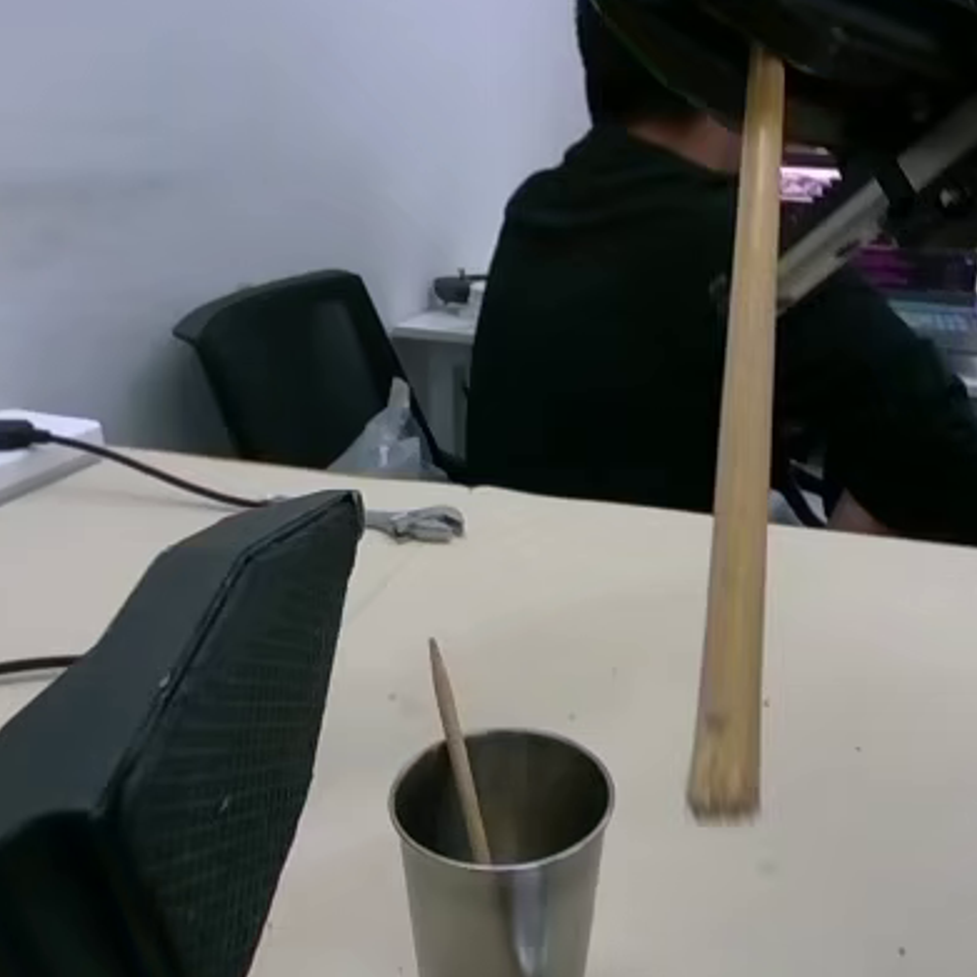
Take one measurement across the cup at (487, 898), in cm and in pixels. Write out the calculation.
Actual span ~ 5.2 cm
Endpoints: (408, 898), (593, 898)
Span in pixels = 593 - 408 = 185 px
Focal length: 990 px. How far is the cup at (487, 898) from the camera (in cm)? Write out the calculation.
Distance from the camera = focal length * actual span / span in pixels = 990 * 5.2 / 185 = 27.8 cm
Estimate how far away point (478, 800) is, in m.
0.29
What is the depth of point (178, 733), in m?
0.06
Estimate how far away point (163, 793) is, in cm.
6.1
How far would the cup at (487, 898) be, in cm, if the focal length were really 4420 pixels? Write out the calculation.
Distance from the camera = focal length * actual span / span in pixels = 4420 * 5.2 / 185 = 124.2 cm
